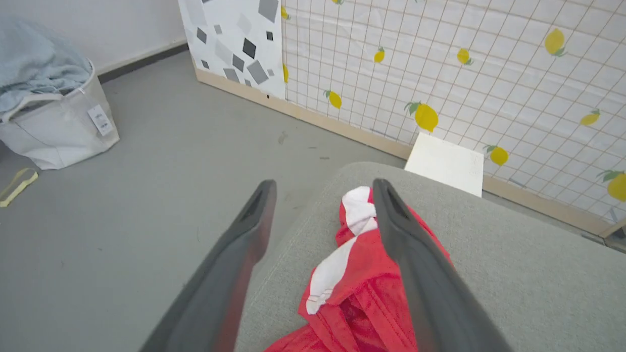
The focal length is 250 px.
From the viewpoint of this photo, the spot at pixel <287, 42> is 0.906 m away.
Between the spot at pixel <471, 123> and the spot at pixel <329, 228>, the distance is 0.682 m.
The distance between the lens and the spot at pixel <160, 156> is 0.950 m.
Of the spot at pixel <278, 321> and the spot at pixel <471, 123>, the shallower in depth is the spot at pixel <278, 321>.
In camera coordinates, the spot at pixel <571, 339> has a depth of 0.249 m.
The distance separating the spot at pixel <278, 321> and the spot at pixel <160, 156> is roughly 0.909 m.
